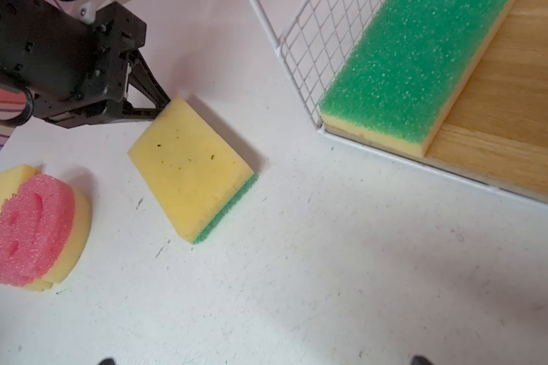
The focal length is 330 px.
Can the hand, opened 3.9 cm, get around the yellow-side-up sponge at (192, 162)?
no
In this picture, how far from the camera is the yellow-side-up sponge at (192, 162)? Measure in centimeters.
26.9 cm
